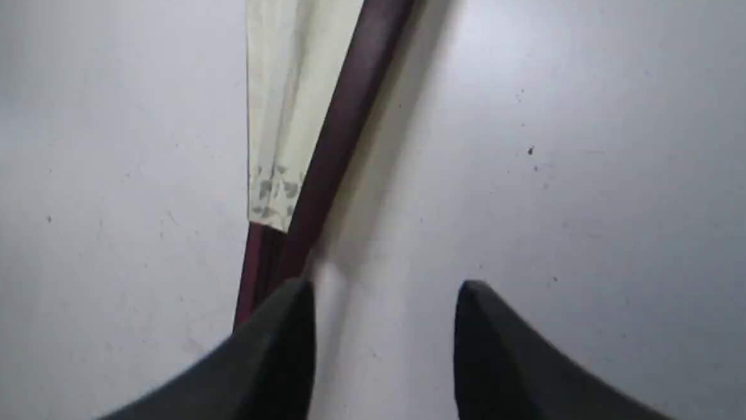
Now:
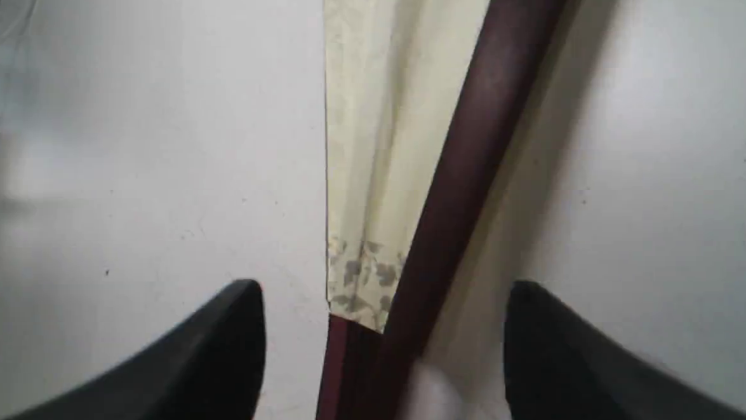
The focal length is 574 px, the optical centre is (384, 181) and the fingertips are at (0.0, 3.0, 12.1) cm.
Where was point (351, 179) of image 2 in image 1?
[266, 121]
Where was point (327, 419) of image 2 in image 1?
[247, 295]
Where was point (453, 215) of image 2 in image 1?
[340, 137]
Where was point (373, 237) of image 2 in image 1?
[281, 162]
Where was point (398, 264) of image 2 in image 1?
[299, 181]
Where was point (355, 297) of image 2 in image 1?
[267, 207]
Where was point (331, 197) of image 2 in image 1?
[251, 135]
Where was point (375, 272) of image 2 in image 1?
[283, 188]
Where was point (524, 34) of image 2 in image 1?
[389, 16]
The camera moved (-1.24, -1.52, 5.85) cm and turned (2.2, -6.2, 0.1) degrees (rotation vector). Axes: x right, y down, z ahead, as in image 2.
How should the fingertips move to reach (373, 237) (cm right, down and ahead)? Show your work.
Match in image 1: (281, 162)
Lens distortion: small
Without the rotation = (281, 162) rotated by (-2.2, 6.2, -0.1) degrees = (344, 184)
Shift in y = 184 - 237 = -53 px
Pixels from centre = 184 - 181 = 3 px
Depth = (focal length * move down - pixels from centre * move ahead) / shift = (574 * (-1.52) - 3 * 5.85) / (-53) = (-872.48 - 17.55) / (-53) = -890.03 / (-53) = 16.8 cm
Right of the camera = (x - centre x) * depth / focal length = (373 - 384) * 16.8 / 574 = -0.3 cm
Down from the camera = (y - centre y) * depth / focal length = (237 - 181) * 16.8 / 574 = 1.6 cm
Offset = (right, down, depth) - fingertips = (-0.3, 1.6, 16.8) - (0.0, 3.0, 12.1) = (-0.3, -1.4, 4.7) cm
Between the fingers? no
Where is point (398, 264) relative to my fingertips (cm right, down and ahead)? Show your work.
Match in image 1: (299, 181)
Lens distortion: small
Without the rotation = (299, 181) rotated by (-2.2, 6.2, -0.1) degrees = (362, 203)
Shift in y = 203 - 264 = -61 px
Pixels from centre = 203 - 181 = 22 px
Depth = (focal length * move down - pixels from centre * move ahead) / shift = (574 * (-1.52) - 22 * 5.85) / (-61) = (-872.48 - 128.7) / (-61) = -1001.18 / (-61) = 16.4 cm
Right of the camera = (x - centre x) * depth / focal length = (398 - 384) * 16.4 / 574 = 0.4 cm
Down from the camera = (y - centre y) * depth / focal length = (264 - 181) * 16.4 / 574 = 2.4 cm
Offset = (right, down, depth) - fingertips = (0.4, 2.4, 16.4) - (0.0, 3.0, 12.1) = (0.4, -0.6, 4.3) cm
Between the fingers? no
